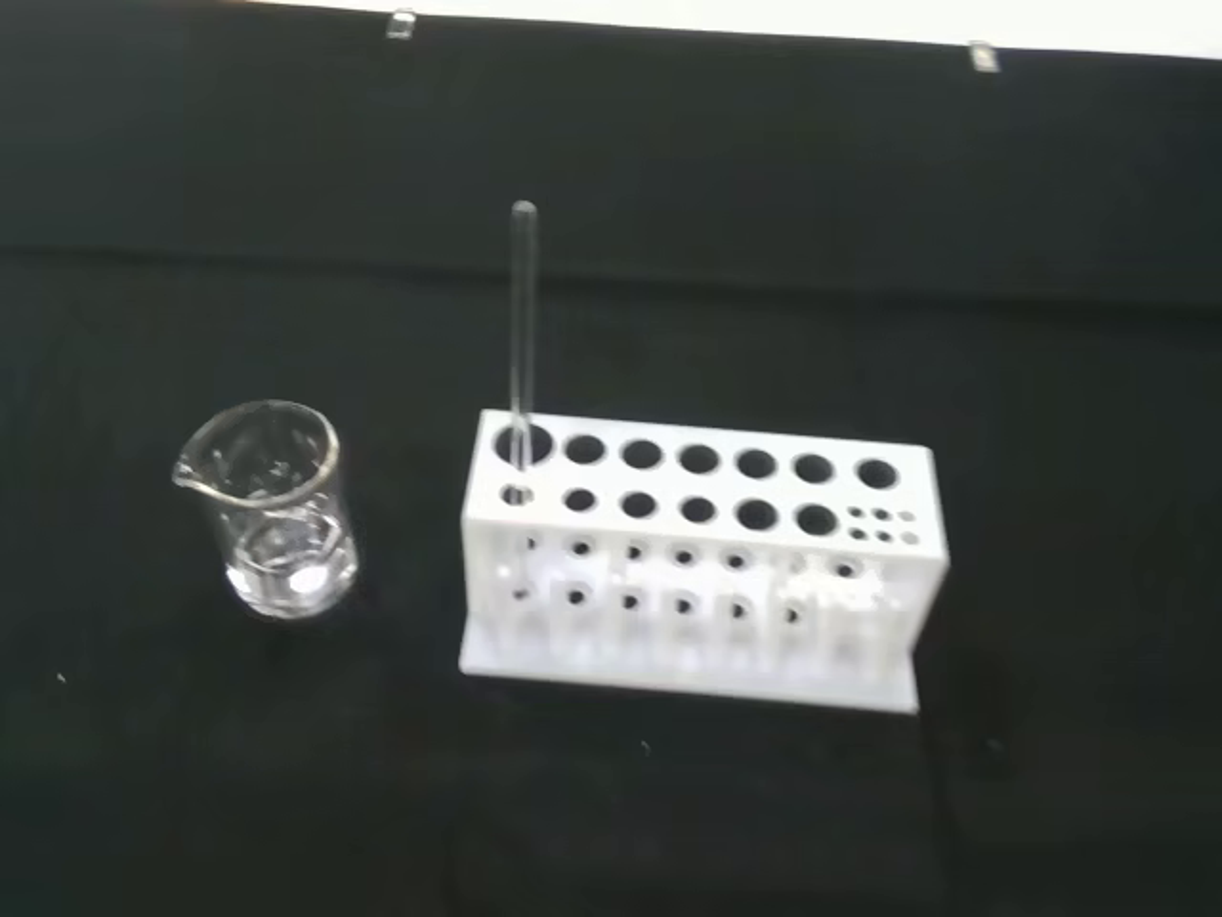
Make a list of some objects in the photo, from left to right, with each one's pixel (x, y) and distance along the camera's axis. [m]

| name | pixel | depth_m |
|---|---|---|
| clear glass beaker | [266, 472] | 0.602 |
| glass stirring rod | [524, 230] | 0.454 |

